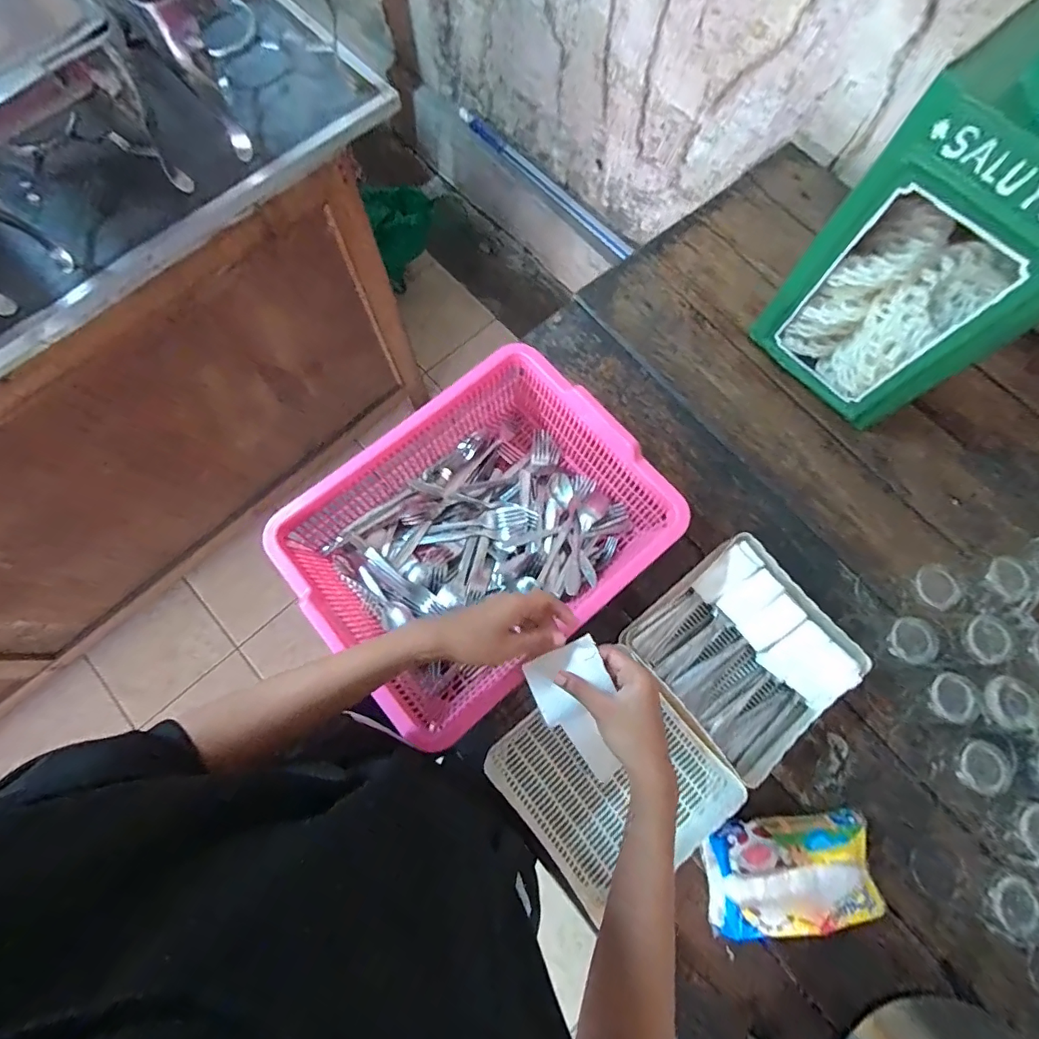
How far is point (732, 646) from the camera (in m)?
0.567
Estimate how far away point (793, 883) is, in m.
0.510
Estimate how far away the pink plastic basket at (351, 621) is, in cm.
59.0
